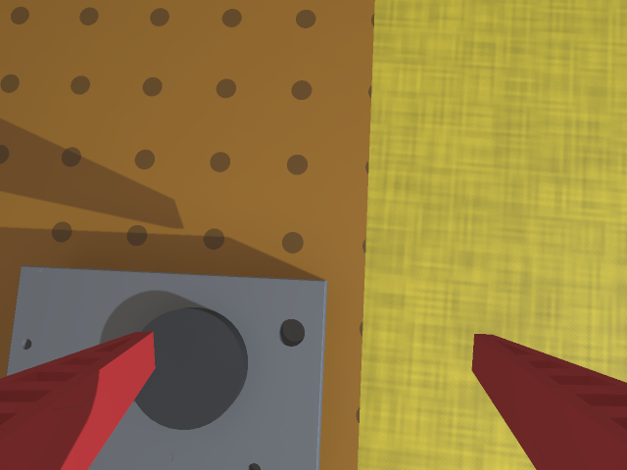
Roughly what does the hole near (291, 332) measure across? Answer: 1.1cm.
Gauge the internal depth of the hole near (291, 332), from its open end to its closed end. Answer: 1.5cm.
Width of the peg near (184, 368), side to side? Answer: 4.5cm.
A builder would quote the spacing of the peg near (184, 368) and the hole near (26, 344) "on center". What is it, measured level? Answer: 7.1cm.
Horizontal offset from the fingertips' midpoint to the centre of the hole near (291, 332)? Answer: 1.1cm.
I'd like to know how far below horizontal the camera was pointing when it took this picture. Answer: 82°.
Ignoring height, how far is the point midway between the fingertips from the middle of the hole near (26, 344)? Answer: 12.2cm.
